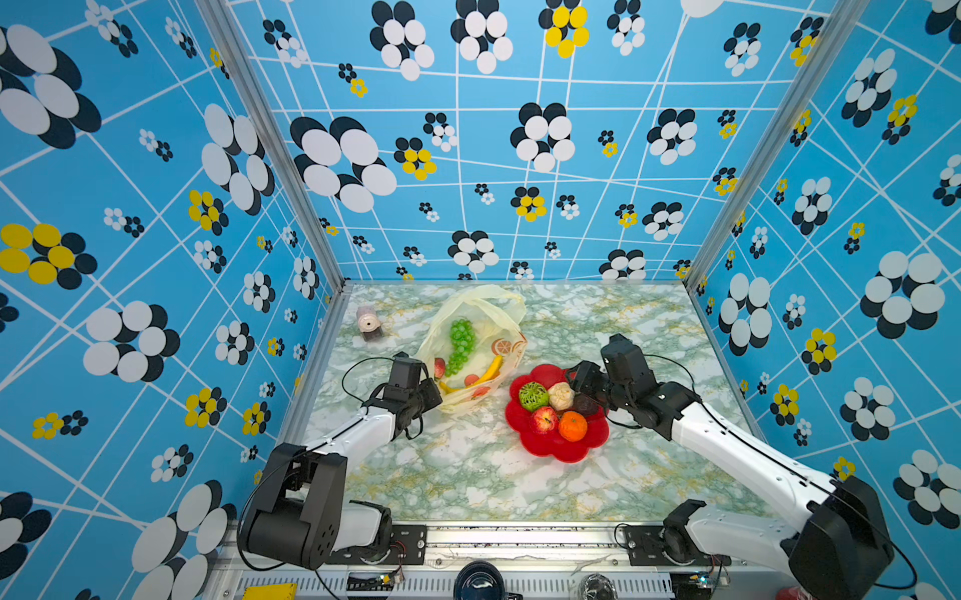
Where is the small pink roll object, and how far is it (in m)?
(368, 319), 1.022 m
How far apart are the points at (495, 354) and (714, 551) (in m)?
0.632
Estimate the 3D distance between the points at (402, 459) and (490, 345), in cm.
38.0
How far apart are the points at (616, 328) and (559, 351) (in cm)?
20.1
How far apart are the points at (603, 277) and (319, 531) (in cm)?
108.3
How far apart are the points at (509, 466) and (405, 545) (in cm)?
26.9
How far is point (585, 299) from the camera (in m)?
1.187
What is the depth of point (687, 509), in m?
0.669
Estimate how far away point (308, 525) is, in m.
0.425
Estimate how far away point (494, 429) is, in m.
0.913
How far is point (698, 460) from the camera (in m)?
0.862
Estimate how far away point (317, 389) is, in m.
0.992
